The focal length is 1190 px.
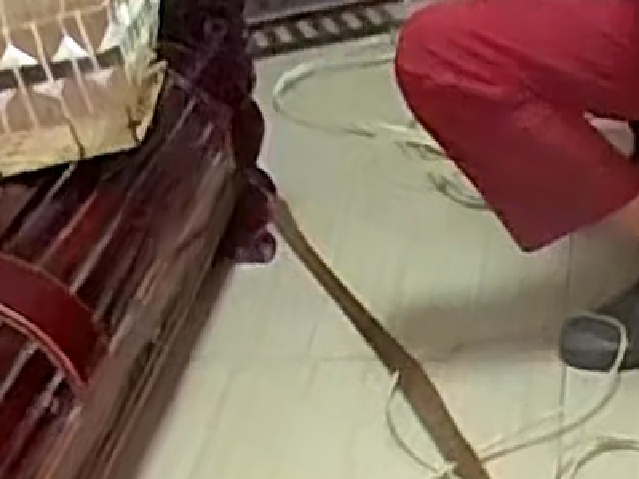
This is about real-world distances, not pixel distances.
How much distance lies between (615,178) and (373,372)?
412 mm

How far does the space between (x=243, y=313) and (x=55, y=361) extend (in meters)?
0.504

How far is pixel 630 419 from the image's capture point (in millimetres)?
1252

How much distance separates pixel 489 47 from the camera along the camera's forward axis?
1.173 m

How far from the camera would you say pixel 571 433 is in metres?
1.242

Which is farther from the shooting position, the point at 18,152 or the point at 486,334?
the point at 486,334

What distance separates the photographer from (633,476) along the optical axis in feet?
3.931

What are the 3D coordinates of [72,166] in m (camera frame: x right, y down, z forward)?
(-0.247, -0.073, 1.225)

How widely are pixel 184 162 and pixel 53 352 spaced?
49.7 centimetres

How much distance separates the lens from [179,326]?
4.990 ft

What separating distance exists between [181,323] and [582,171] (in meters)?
0.570

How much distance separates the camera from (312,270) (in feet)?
5.391

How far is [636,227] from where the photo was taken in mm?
1321

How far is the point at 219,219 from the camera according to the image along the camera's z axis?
5.208 ft

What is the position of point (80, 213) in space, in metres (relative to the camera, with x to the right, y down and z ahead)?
(-0.246, -0.027, 1.262)

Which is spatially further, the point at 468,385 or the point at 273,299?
the point at 273,299

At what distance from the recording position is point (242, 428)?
4.918 ft

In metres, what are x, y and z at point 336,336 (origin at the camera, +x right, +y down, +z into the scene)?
(0.022, 0.121, 1.500)

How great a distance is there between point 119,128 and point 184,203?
34.2 cm

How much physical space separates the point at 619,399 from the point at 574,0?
1.416 ft
